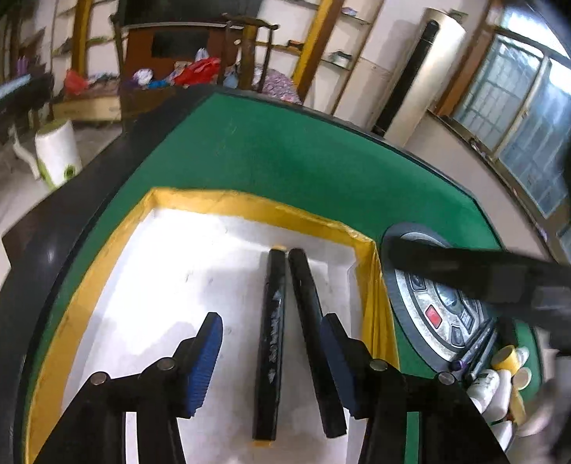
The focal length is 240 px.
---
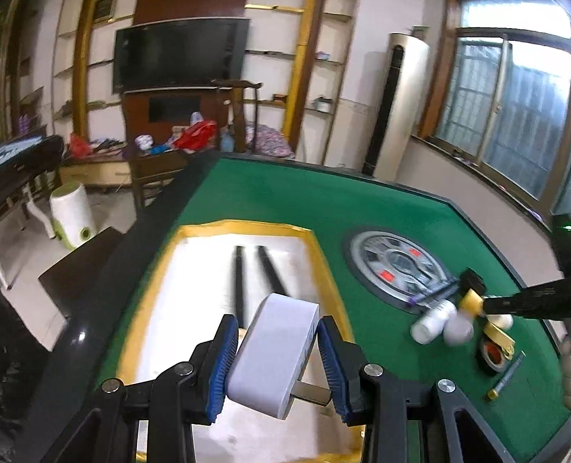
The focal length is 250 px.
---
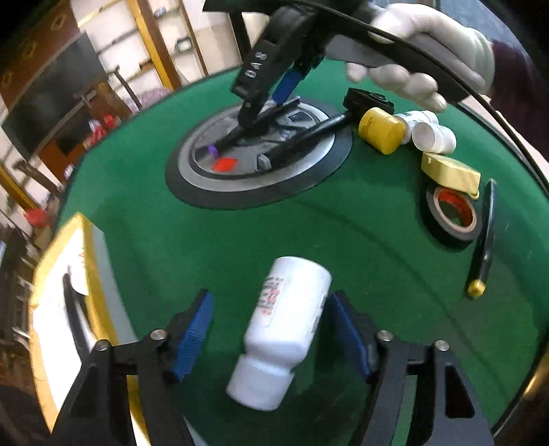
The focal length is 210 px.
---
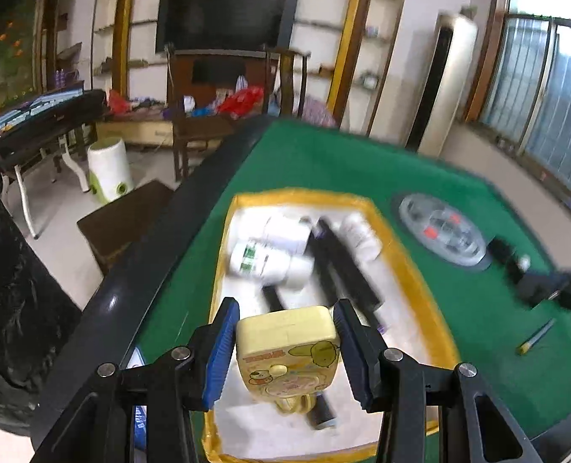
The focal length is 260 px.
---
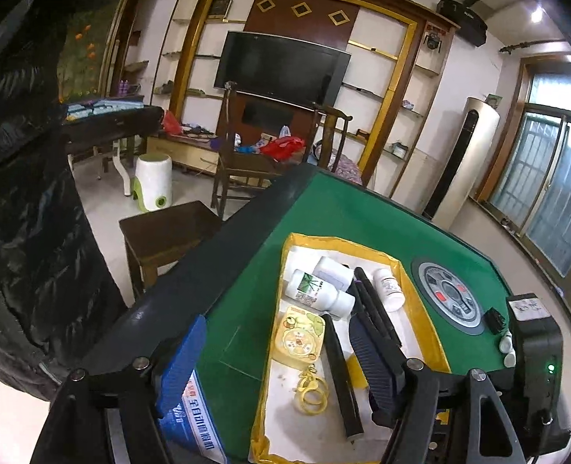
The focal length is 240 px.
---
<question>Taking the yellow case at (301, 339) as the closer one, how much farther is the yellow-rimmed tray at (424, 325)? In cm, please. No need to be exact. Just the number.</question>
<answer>4</answer>
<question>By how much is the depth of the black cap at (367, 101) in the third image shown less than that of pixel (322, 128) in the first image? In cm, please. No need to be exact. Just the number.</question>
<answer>24</answer>
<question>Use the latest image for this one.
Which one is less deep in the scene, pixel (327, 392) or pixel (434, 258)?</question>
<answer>pixel (327, 392)</answer>
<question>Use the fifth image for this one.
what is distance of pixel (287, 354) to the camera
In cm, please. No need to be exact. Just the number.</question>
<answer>19</answer>
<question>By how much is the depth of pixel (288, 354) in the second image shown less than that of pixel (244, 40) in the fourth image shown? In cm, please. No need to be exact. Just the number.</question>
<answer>167</answer>
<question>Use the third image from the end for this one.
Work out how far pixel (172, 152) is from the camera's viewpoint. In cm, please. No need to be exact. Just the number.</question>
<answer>28</answer>
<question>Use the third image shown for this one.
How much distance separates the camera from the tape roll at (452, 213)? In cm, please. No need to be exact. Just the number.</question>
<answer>14</answer>
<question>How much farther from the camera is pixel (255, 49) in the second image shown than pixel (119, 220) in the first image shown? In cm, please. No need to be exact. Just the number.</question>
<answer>163</answer>
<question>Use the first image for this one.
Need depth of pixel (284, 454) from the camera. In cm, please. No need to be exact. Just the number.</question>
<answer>9</answer>
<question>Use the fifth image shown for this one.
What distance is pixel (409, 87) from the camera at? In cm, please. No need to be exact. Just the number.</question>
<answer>177</answer>
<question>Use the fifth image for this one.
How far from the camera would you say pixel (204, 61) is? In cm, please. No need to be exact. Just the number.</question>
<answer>211</answer>
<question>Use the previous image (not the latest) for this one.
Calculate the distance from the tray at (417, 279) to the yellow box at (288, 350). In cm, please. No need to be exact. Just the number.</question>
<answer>20</answer>
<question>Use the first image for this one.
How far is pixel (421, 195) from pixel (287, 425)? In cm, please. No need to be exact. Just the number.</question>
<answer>42</answer>
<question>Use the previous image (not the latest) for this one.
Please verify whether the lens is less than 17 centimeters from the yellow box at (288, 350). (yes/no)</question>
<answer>yes</answer>
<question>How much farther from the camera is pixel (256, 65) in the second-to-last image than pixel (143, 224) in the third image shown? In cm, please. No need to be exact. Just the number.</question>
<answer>176</answer>
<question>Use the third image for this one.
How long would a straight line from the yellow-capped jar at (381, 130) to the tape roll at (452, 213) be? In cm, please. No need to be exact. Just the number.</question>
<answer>11</answer>
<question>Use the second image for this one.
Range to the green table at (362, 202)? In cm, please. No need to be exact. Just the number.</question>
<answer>60</answer>
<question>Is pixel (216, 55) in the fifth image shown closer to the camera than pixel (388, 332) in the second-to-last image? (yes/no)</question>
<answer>no</answer>
